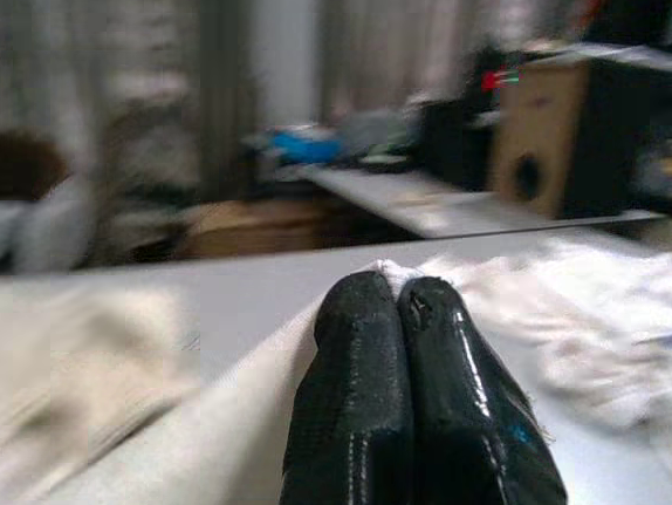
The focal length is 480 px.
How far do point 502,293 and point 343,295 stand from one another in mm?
597

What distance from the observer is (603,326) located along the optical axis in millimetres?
558

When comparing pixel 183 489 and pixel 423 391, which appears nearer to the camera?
pixel 423 391

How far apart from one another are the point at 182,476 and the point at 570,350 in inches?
19.80

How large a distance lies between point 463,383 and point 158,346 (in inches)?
14.44

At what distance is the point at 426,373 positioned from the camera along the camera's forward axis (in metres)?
0.065

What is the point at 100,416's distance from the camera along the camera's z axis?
0.984ft

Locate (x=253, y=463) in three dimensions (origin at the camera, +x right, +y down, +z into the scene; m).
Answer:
(-0.016, 0.041, 0.092)

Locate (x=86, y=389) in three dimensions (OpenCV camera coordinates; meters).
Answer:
(-0.169, 0.093, 0.327)

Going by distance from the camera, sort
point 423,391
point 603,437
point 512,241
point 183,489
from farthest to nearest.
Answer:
point 512,241 > point 603,437 > point 183,489 > point 423,391

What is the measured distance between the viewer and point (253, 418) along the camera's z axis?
0.095m

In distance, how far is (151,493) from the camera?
9.8 centimetres

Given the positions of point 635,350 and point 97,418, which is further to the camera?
point 635,350

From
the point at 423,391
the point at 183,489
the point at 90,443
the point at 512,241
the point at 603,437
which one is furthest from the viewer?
the point at 512,241

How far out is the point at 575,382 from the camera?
0.452 m

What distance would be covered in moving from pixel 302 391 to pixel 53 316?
0.438 m

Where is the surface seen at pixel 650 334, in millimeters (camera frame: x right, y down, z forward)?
(354, 92, 520)

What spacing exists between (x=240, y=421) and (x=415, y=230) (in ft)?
2.900

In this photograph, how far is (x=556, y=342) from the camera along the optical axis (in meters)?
0.527

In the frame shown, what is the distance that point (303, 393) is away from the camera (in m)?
0.066

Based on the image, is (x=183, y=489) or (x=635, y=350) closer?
(x=183, y=489)

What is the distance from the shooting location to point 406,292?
0.088 meters

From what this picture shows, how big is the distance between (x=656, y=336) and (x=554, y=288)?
0.542ft
